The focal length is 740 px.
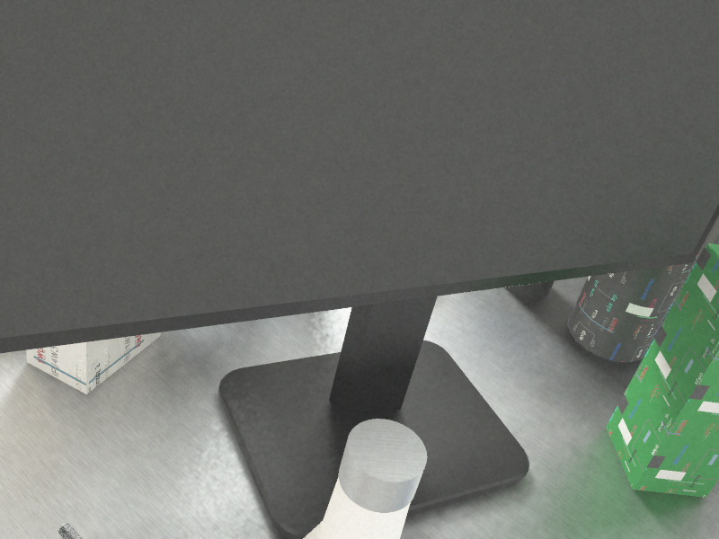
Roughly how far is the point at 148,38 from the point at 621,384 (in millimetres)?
560

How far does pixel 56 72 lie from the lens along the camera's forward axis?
327mm

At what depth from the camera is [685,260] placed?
2.131 ft

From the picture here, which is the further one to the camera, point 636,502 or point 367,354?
point 636,502

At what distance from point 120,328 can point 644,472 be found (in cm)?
42.1

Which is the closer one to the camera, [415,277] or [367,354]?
[415,277]

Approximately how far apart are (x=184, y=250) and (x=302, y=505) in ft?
0.685

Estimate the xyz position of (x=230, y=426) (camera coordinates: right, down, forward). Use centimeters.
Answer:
(-10.0, 12.1, 57.0)

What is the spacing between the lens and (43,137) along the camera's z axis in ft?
1.119

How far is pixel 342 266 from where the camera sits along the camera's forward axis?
0.472m

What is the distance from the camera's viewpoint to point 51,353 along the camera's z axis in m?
0.562

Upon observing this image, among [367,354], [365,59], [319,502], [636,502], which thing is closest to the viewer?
[365,59]

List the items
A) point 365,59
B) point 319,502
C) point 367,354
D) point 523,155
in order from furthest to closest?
1. point 367,354
2. point 319,502
3. point 523,155
4. point 365,59

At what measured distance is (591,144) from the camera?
19.96 inches

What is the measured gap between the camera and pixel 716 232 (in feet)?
3.043

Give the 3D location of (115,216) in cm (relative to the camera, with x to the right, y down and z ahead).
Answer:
(-12.6, -2.7, 38.1)

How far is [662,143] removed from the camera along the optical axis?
540 millimetres

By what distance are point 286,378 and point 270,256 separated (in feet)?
0.648

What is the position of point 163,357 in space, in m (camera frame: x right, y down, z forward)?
(-0.164, 0.074, 0.617)

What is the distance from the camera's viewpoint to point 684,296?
56.8 centimetres

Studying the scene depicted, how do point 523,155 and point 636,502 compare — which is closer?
point 523,155

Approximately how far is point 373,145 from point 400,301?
14.3 centimetres

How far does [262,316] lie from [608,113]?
10.51 inches
